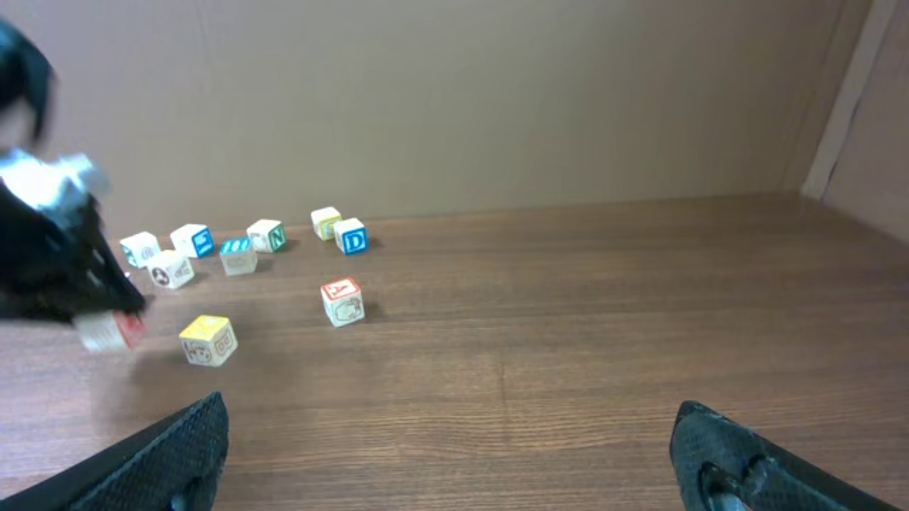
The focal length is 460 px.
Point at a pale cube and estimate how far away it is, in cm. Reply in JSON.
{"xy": [206, 338], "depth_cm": 37.2}
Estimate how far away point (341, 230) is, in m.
0.541
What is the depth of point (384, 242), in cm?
57.0
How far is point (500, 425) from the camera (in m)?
0.319
